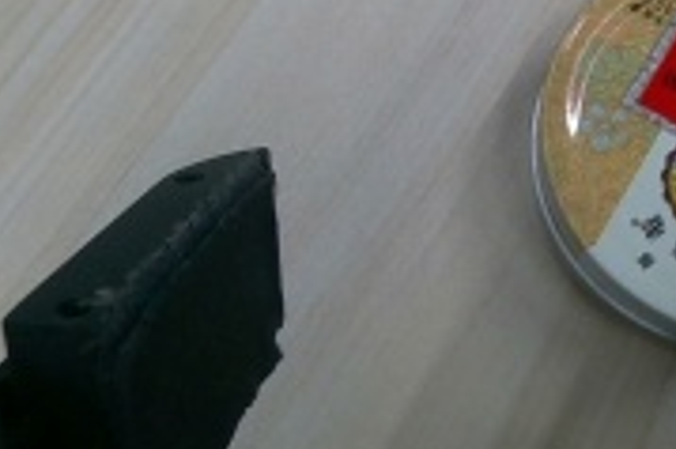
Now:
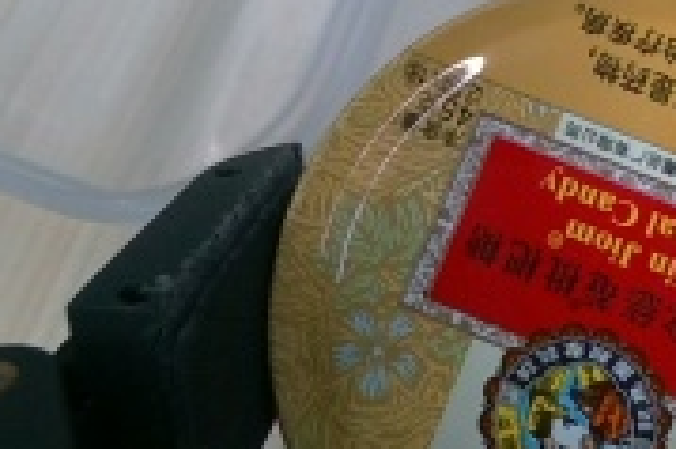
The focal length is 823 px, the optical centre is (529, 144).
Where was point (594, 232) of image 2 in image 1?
moved
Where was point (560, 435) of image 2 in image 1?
moved
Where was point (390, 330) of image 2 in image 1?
moved
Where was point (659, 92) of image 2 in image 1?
moved
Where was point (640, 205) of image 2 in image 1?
moved
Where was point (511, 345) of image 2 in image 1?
moved
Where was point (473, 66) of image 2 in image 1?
moved
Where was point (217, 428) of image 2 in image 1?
on the gripper
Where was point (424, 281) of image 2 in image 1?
moved
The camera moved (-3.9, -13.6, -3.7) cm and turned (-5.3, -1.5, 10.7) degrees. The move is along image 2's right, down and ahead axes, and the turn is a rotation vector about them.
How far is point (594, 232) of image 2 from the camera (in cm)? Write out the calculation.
Match in image 1: it moved, so can't triangulate
Estimated depth: about 7.9 cm
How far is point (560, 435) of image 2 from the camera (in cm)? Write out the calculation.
Match in image 1: it moved, so can't triangulate
Estimated depth: about 7.7 cm
